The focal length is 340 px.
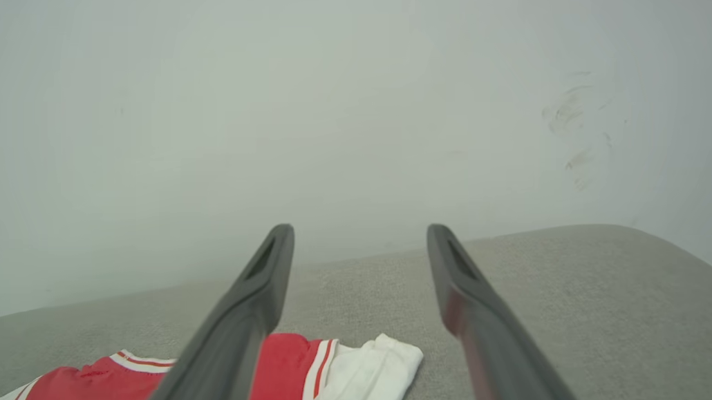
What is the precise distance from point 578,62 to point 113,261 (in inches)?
37.00

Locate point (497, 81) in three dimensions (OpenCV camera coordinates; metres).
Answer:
(0.228, -0.190, 0.548)

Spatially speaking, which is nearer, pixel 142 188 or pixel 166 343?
pixel 166 343

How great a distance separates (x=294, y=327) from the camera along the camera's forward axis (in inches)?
13.20

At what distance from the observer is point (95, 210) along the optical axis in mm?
649

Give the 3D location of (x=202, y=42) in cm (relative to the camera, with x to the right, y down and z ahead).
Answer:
(-24.2, -25.0, 54.0)

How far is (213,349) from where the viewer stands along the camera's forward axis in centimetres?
6.6

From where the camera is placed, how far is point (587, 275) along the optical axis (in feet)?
1.11

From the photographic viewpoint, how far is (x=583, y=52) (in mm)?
529

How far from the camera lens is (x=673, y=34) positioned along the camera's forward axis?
1.682 feet

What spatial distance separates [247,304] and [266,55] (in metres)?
0.54

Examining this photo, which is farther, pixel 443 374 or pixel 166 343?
pixel 166 343

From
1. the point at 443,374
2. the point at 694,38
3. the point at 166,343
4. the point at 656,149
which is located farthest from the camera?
the point at 656,149

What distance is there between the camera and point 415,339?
11.50 inches

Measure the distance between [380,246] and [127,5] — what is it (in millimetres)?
580

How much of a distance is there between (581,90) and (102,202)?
2.893 ft

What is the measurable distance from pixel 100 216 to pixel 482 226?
29.30 inches

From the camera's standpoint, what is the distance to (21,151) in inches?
24.04

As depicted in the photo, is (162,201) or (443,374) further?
(162,201)

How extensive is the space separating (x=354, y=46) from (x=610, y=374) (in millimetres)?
511

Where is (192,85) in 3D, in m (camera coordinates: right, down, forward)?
(-0.270, -0.190, 0.563)

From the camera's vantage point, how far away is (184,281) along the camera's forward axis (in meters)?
0.70

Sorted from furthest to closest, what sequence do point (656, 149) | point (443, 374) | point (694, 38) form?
point (656, 149) → point (694, 38) → point (443, 374)
